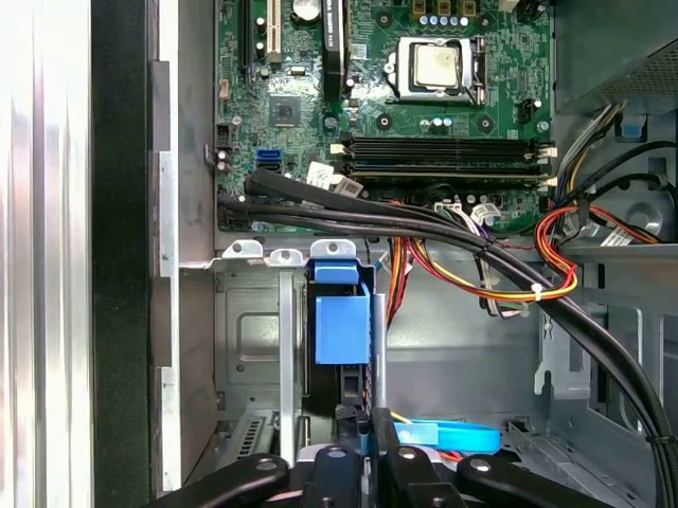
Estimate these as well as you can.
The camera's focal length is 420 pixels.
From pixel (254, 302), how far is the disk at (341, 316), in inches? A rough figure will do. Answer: Somewhere around 6 in.
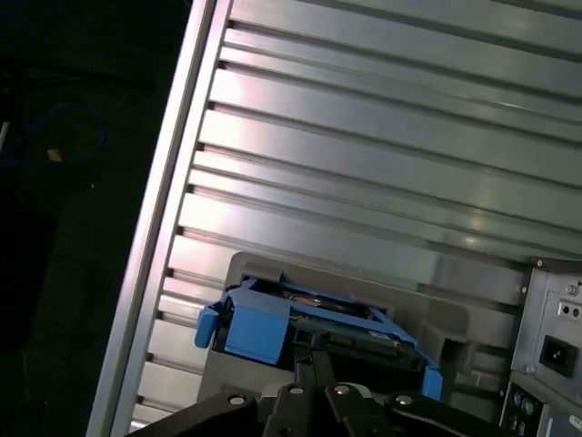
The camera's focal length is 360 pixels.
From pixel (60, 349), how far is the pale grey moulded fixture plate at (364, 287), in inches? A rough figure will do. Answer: Somewhere around 47 in.
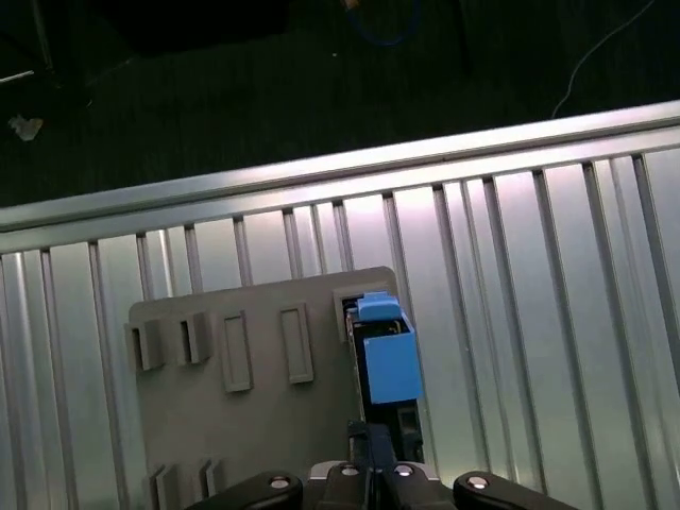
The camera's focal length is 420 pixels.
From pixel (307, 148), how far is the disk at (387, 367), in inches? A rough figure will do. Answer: Somewhere around 42 in.
